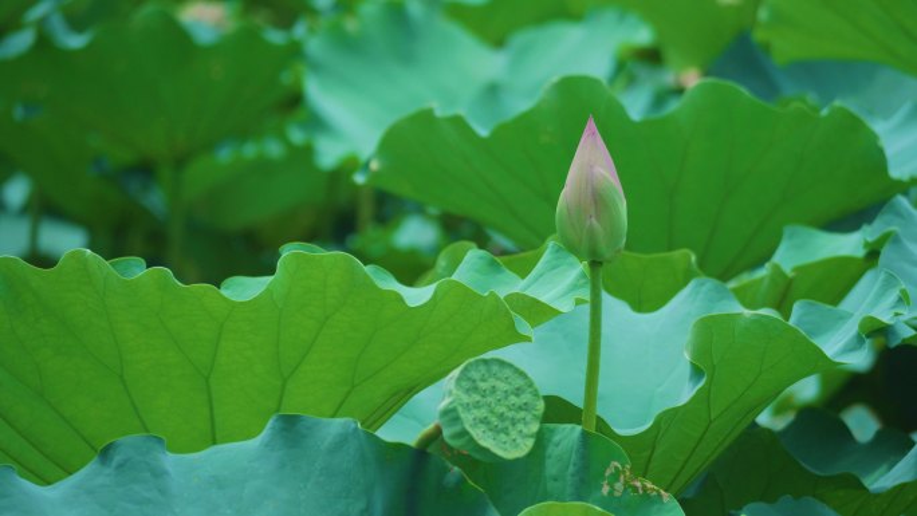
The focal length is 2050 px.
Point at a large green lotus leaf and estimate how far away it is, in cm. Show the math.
Pixel: (658, 170)
Opposite edges: (373, 162), (900, 186)
Size in the image = sqrt((900 - 373)**2 + (186 - 162)**2) = 528 px
True size ~ 50.5 cm
Distance = focal length * true size / size in the image = 2050 * 50.5 / 528 = 196.1 cm
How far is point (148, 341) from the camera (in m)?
1.465
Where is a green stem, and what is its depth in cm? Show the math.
Pixel: (593, 345)
Opposite edges: (590, 430), (597, 262)
Size in the image = sqrt((597 - 590)**2 + (430 - 262)**2) = 168 px
True size ~ 11.4 cm
Distance = focal length * true size / size in the image = 2050 * 11.4 / 168 = 139.1 cm
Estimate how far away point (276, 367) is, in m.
1.470
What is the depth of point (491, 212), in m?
2.040
